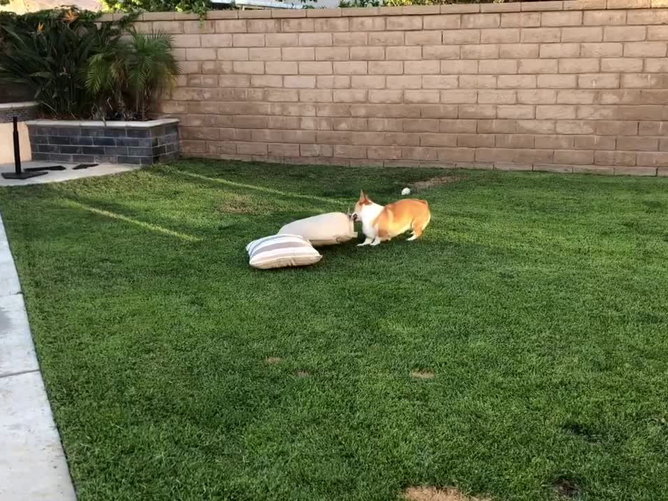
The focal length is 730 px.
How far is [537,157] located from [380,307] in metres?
5.33

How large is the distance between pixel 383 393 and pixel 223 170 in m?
6.31

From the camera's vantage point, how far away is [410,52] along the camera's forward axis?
28.2 feet

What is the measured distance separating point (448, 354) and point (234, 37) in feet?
23.0

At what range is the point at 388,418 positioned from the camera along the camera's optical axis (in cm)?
264

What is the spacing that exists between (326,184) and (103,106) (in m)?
3.55

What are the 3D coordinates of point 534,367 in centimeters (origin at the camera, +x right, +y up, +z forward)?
(85, -49, 306)

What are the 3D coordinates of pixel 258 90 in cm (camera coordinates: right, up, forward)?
(-96, 205, 929)

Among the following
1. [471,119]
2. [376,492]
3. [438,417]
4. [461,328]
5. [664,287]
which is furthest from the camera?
[471,119]

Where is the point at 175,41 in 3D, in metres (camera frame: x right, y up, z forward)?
(-2.06, 2.70, 9.44)

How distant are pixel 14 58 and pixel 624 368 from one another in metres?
8.92

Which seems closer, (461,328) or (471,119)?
(461,328)

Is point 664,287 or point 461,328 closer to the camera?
point 461,328

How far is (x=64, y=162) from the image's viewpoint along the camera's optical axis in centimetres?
939

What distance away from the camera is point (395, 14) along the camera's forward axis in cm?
855

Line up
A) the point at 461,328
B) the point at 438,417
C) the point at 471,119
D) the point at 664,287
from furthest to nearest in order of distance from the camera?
the point at 471,119
the point at 664,287
the point at 461,328
the point at 438,417

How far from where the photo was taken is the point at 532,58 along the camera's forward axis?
26.9ft

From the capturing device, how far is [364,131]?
9050 mm

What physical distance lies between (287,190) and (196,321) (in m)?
4.00

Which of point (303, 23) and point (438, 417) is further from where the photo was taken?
point (303, 23)

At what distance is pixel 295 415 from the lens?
2.67 metres

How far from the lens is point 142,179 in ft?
26.9

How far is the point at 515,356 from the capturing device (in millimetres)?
3174
